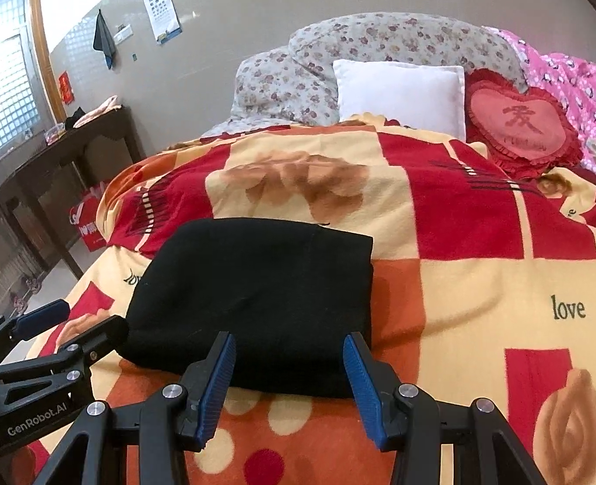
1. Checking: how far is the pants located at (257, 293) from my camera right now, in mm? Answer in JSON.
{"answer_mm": 196}
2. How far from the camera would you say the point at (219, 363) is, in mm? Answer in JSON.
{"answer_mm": 89}
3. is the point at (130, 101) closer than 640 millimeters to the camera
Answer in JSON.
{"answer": false}
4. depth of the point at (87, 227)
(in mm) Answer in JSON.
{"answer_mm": 1330}
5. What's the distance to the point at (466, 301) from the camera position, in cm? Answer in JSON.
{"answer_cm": 20.2}
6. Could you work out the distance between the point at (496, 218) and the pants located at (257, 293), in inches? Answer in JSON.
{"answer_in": 9.9}
